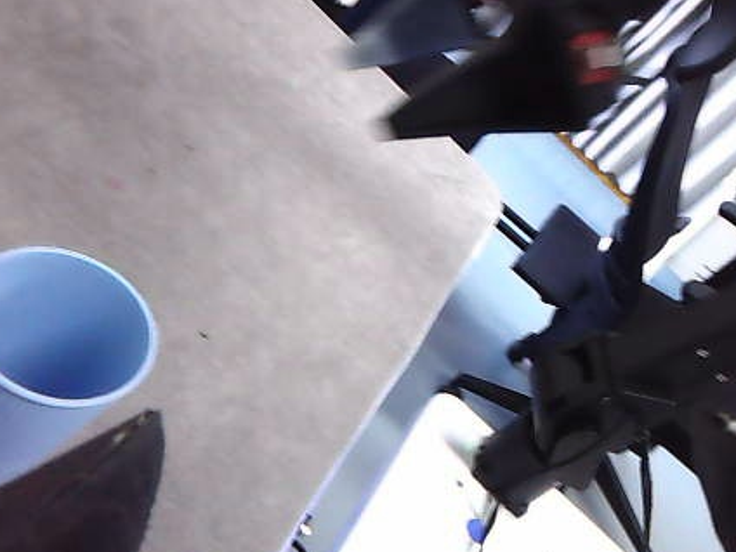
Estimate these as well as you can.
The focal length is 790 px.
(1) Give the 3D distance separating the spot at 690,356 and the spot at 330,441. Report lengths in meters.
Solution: 0.251 m
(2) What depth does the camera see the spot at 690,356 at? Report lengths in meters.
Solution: 0.511 m
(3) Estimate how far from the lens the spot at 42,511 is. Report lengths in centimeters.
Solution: 10.0 cm
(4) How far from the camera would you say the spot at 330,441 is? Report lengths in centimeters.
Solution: 55.4 cm
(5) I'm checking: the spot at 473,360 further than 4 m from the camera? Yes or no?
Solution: no
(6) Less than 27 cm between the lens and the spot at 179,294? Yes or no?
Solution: no
